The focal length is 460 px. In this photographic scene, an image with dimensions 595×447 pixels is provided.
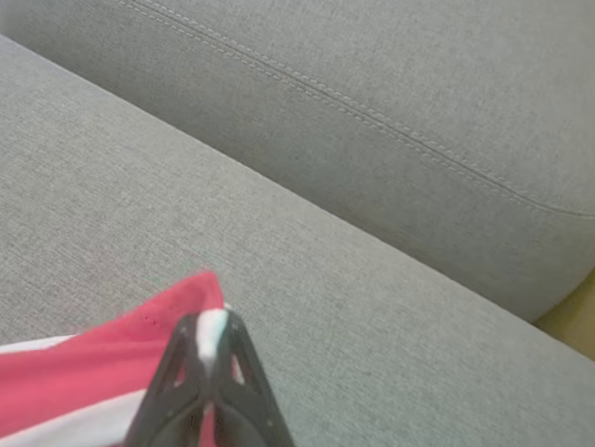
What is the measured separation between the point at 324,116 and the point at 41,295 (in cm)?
25.0

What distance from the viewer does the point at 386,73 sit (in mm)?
365

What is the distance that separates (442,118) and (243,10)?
0.542 feet

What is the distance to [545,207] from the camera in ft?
1.210

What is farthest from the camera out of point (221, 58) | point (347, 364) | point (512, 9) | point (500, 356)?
point (512, 9)

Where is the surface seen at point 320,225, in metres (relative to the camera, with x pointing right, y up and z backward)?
(0.011, -0.002, -0.242)

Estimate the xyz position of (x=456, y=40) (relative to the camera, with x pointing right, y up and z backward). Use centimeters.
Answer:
(11.5, 13.5, -39.1)

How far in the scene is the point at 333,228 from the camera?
0.803ft

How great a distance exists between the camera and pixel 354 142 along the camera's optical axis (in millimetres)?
362

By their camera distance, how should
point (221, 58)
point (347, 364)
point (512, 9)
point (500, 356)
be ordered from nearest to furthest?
point (347, 364)
point (500, 356)
point (221, 58)
point (512, 9)

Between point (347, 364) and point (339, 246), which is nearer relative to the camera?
point (347, 364)

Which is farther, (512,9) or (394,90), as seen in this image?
(512,9)

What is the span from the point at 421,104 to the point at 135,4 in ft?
0.745

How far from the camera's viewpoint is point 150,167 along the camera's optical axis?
228 millimetres

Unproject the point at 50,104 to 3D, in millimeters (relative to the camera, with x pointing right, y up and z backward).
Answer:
(-131, 65, -233)

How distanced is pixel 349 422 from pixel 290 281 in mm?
67

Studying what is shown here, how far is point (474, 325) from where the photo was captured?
9.27 inches

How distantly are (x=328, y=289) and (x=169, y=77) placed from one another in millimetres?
238

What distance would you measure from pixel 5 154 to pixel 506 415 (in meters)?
0.259

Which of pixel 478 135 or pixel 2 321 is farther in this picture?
pixel 478 135

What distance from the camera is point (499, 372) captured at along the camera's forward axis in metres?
0.222

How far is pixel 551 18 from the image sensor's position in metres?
0.448

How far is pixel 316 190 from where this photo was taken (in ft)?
1.235
